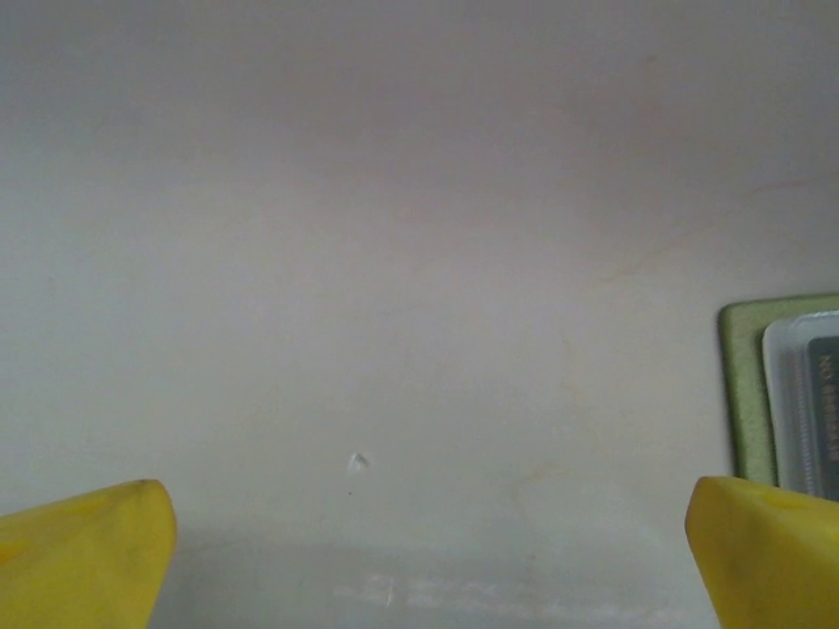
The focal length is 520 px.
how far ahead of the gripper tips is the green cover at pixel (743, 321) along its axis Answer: 5.1 cm
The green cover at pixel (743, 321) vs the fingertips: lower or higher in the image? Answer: higher
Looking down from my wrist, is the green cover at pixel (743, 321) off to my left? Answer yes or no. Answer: no
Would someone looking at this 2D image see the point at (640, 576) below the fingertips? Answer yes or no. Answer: yes
